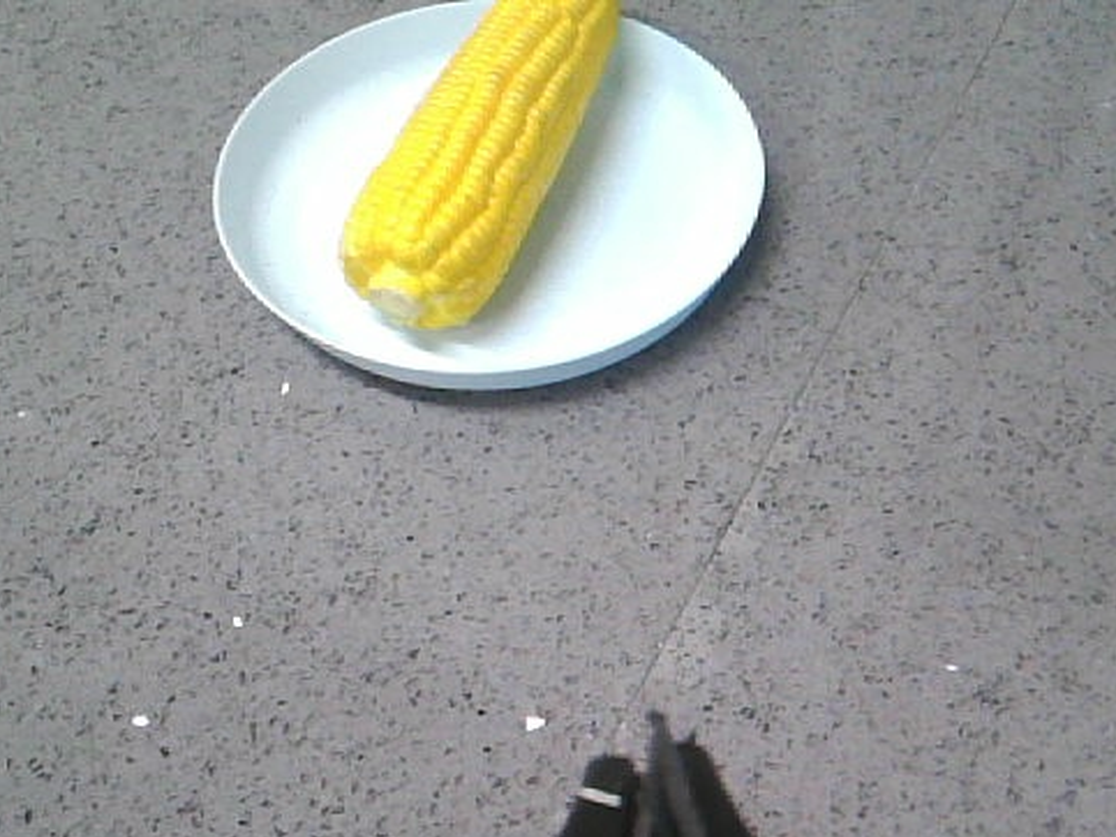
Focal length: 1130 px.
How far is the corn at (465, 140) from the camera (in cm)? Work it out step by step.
Real size ≈ 4.8 cm
Opposite edges: (413, 114), (551, 184)
Apparent size = √((551 − 413)² + (184 − 114)²) = 155 px
Distance = focal length × real size ÷ apparent size = 1130 × 4.8 ÷ 155 = 35.0 cm
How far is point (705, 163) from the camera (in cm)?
40.6
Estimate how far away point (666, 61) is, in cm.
42.5
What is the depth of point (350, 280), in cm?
35.0
